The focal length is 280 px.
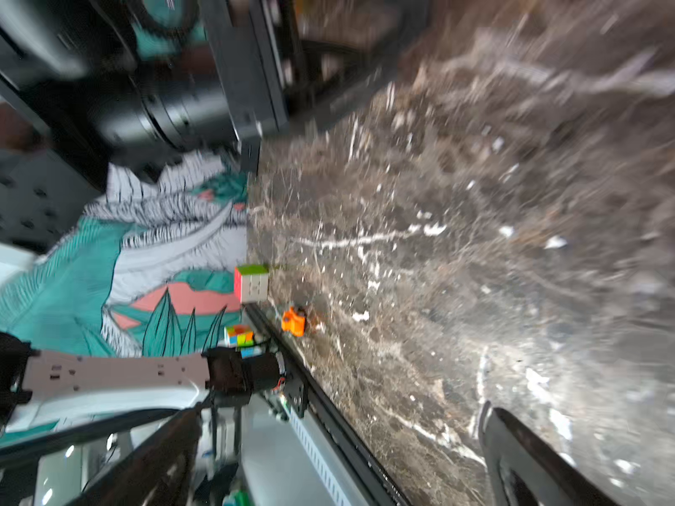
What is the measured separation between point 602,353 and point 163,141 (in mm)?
275

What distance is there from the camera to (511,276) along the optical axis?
0.610 ft

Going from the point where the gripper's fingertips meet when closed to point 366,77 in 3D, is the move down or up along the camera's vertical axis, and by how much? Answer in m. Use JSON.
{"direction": "up", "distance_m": 0.128}

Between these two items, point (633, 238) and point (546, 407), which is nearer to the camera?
point (633, 238)

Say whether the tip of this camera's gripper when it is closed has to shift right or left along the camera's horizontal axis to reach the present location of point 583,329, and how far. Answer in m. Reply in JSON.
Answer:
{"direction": "right", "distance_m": 0.135}

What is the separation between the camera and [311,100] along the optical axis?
5.05 inches

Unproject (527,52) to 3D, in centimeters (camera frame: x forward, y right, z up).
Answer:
(17.4, 11.5, 11.3)

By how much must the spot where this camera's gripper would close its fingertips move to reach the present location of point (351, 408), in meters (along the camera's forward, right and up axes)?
(0.257, 0.017, -0.129)

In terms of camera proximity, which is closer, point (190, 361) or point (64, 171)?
point (64, 171)

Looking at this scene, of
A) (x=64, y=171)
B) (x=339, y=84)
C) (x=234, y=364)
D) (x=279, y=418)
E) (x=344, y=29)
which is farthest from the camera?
(x=279, y=418)

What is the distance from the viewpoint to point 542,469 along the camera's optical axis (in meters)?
0.067

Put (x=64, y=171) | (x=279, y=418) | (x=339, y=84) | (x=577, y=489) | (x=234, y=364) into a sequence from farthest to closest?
(x=279, y=418)
(x=234, y=364)
(x=64, y=171)
(x=339, y=84)
(x=577, y=489)

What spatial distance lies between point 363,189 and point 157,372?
0.355 meters

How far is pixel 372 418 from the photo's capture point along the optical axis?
12.46 inches

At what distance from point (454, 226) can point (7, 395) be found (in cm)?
43.7

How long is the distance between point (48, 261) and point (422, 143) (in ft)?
2.360

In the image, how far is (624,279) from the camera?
141 millimetres

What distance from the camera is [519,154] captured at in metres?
0.179

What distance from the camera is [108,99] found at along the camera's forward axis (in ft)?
0.550

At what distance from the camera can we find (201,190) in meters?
0.677

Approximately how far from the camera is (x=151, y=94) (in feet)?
0.541

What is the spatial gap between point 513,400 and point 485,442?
12.3cm

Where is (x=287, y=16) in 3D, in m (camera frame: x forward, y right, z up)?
(0.122, -0.021, 0.093)

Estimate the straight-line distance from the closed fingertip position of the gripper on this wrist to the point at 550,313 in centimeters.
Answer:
14.7

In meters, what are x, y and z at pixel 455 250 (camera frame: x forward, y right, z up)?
(0.220, 0.092, 0.002)

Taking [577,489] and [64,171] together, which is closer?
[577,489]
